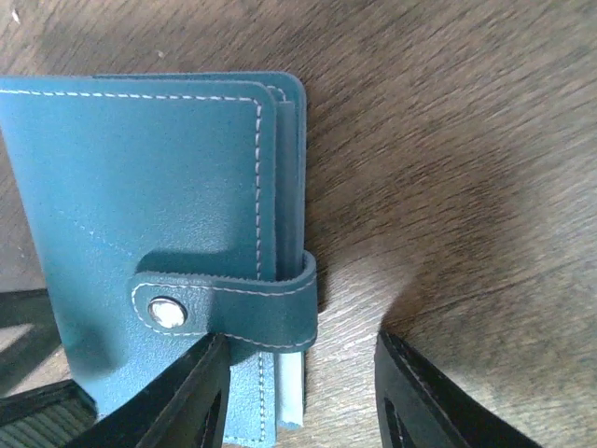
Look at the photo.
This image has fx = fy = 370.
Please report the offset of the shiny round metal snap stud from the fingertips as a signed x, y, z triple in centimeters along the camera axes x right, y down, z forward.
(-3.3, -1.3, -0.8)
